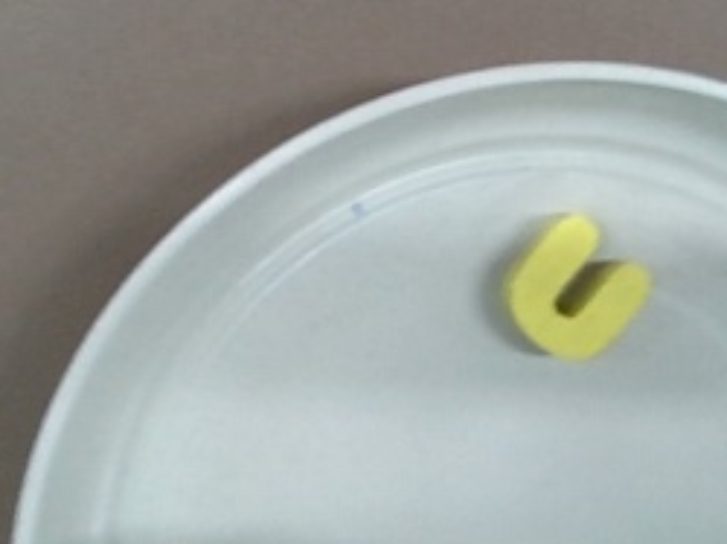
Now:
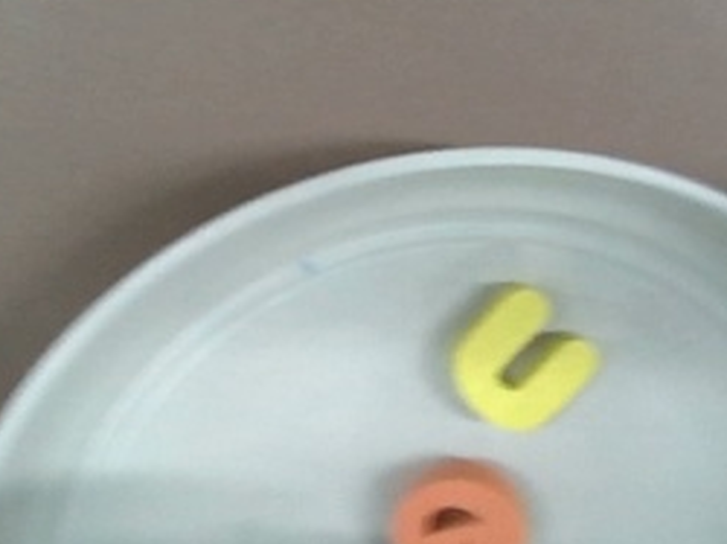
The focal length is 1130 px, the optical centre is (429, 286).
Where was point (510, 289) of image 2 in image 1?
[558, 218]
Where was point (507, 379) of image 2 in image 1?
[563, 307]
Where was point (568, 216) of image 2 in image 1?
[612, 139]
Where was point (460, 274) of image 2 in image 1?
[508, 208]
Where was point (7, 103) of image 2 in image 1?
[48, 65]
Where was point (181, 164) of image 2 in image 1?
[224, 116]
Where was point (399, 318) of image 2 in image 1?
[450, 257]
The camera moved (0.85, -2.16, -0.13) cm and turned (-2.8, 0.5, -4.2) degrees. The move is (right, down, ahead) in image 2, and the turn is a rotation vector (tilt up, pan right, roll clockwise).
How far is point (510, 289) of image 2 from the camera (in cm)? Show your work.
Match in image 1: (558, 218)
Lens distortion: small
Without the rotation = (558, 218) rotated by (2.8, -0.5, 4.2) degrees = (555, 172)
Shift in y = 172 - 289 = -117 px
Pixels from centre = 172 - 286 = -114 px
Depth = (focal length * move down - pixels from centre * move ahead) / shift = (1130 * (-2.16) - (-114) * (-0.13)) / (-117) = (-2440.8 - 14.82) / (-117) = -2455.62 / (-117) = 21.0 cm
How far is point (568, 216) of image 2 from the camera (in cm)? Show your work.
Match in image 1: (612, 139)
Lens distortion: small
Without the rotation = (612, 139) rotated by (2.8, -0.5, 4.2) degrees = (616, 96)
Shift in y = 96 - 216 = -120 px
Pixels from centre = 96 - 286 = -190 px
Depth = (focal length * move down - pixels from centre * move ahead) / shift = (1130 * (-2.16) - (-190) * (-0.13)) / (-120) = (-2440.8 - 24.7) / (-120) = -2465.5 / (-120) = 20.5 cm
